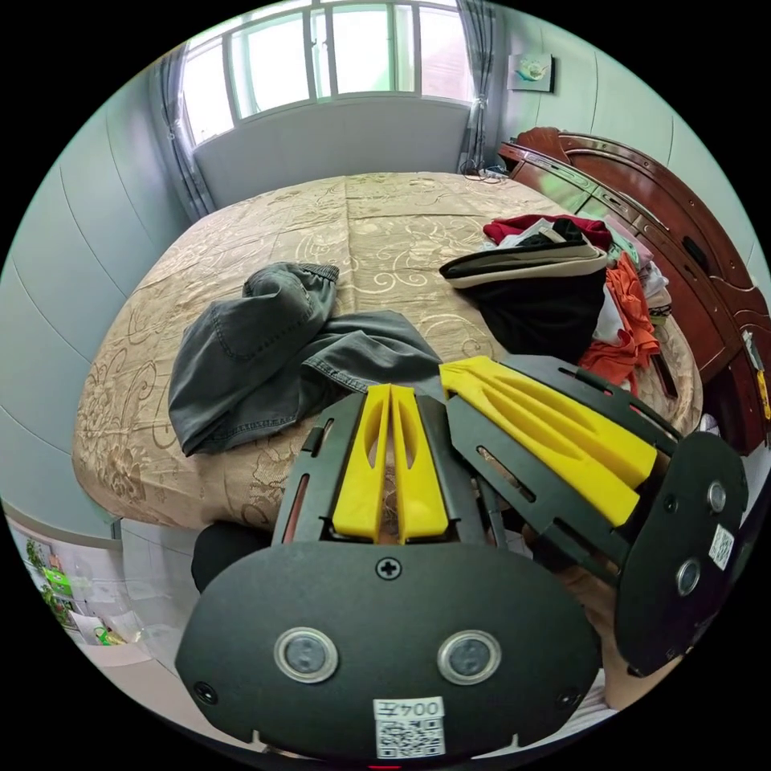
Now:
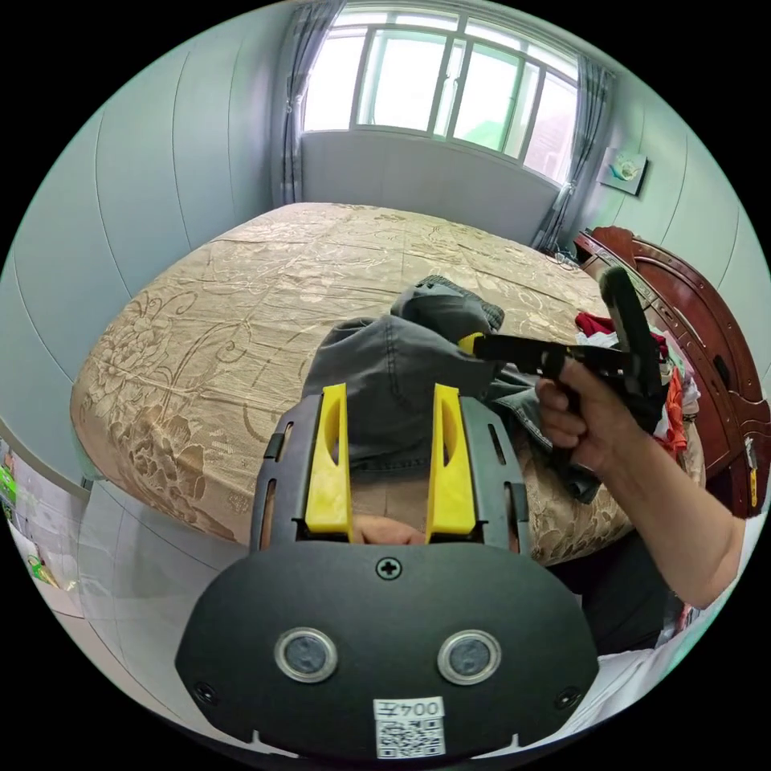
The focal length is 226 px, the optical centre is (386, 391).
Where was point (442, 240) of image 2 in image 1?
[330, 200]
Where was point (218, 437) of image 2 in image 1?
[144, 454]
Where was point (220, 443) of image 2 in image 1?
[145, 457]
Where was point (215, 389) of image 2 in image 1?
[139, 421]
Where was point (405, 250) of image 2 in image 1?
[283, 228]
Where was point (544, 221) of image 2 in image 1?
[463, 142]
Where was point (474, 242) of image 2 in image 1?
[371, 188]
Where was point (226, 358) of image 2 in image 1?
[143, 396]
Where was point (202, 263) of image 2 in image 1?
[127, 319]
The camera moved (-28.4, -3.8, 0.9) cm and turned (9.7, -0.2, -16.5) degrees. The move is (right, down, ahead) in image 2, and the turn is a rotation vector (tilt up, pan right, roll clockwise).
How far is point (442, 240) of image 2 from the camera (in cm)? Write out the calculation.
In image 1: (330, 200)
Lens distortion: too large to triangulate
Estimated depth ≈ 92.5 cm
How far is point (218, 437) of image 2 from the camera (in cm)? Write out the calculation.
In image 1: (144, 454)
Lens distortion: too large to triangulate
Estimated depth ≈ 26.9 cm
